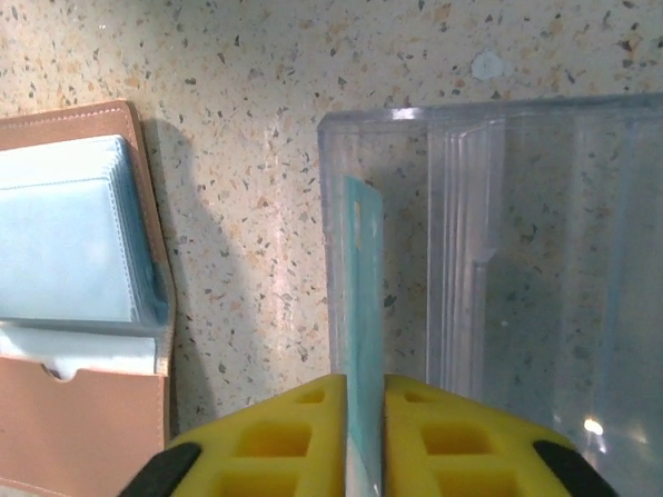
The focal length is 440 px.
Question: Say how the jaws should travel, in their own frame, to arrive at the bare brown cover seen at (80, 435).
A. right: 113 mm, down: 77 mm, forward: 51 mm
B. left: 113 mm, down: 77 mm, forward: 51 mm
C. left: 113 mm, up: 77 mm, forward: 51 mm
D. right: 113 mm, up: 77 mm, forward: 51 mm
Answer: B

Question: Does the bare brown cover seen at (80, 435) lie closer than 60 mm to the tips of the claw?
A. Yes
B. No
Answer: B

